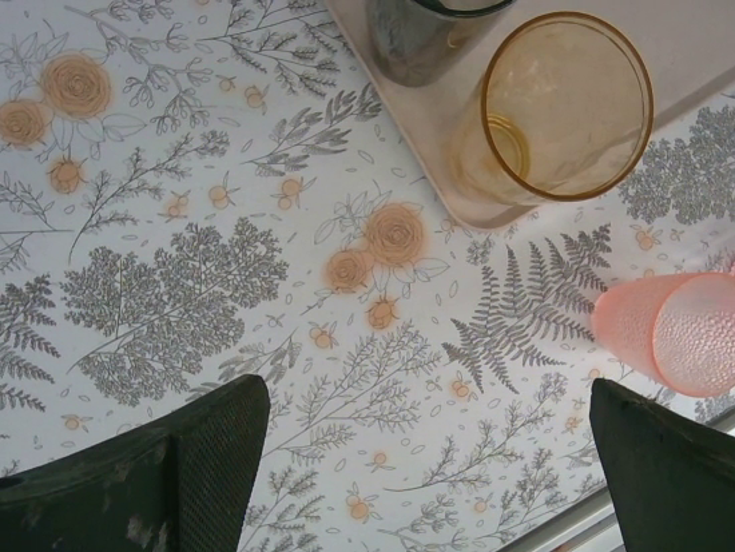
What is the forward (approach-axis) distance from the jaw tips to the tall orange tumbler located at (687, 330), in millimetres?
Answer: Approximately 120 millimetres.
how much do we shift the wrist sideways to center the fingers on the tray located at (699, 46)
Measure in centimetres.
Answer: Estimate: 20.3 centimetres right.
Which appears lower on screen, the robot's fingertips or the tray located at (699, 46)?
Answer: In the photo, the robot's fingertips appear lower than the tray located at (699, 46).
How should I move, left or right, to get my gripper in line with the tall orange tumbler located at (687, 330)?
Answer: Right.
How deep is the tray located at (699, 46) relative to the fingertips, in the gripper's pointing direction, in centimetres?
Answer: Close to 33.1 centimetres.
